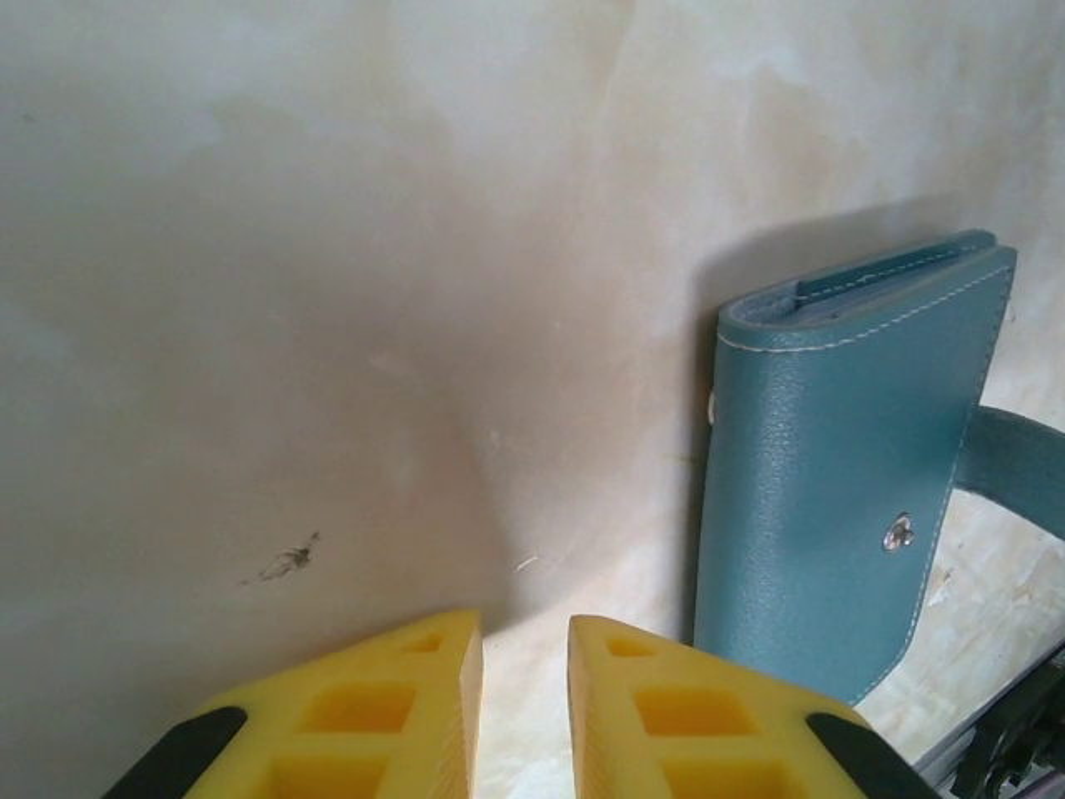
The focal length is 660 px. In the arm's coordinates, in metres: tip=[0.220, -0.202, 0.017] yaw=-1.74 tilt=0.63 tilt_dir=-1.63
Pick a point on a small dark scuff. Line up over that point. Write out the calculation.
Small dark scuff: at (293, 558)
Spot straight below the gripper: (507, 624)
Error right in the picture ~ -0.028 m
Error up in the picture ~ 0.024 m
Picture right, in the arm's axes = (cos(yaw), sin(yaw)) = (cos(-1.74), sin(-1.74)) = (-0.168, -0.986)
Picture up, in the arm's axes = (-sin(yaw), cos(yaw)) = (0.986, -0.168)
Move = error right * picture right + error up * picture up = -0.028 * (-0.168, -0.986) + 0.024 * (0.986, -0.168) = (0.028, 0.024) m
New position = tip + move = (0.220, -0.202) + (0.028, 0.024) = (0.248, -0.178) m
Distance to move = sqrt(0.028**2 + 0.024**2) = 0.037 m
Lined up already (within 0.02 m)? 0.037 >= 0.02, so no
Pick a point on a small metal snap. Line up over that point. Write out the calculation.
Small metal snap: at (901, 536)
Spot straight below the gripper: (507, 624)
Error right in the picture ~ 0.083 m
Error up in the picture ~ -0.006 m (as if seen from straight overhead; perspective puts the point's pixel above the landing spot)
Picture right, in the arm's axes = (cos(yaw), sin(yaw)) = (cos(-1.74), sin(-1.74)) = (-0.168, -0.986)
Picture up, in the arm's axes = (-sin(yaw), cos(yaw)) = (0.986, -0.168)
Move = error right * picture right + error up * picture up = 0.083 * (-0.168, -0.986) + (-0.006) * (0.986, -0.168) = (-0.020, -0.081) m
New position = tip + move = (0.220, -0.202) + (-0.020, -0.081) = (0.200, -0.283) m
Distance to move = sqrt((-0.020)**2 + (-0.081)**2) = 0.083 m
Lined up already (within 0.02 m)? 0.083 >= 0.02, so no
